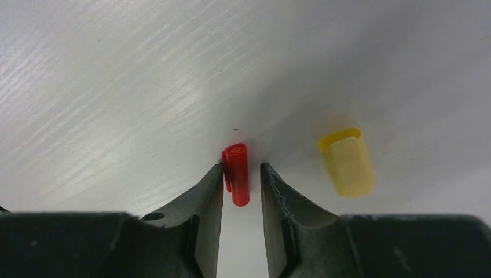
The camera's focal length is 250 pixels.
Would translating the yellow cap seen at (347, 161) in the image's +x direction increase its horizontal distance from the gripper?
yes
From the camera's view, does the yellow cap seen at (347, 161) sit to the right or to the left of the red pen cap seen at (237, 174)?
right
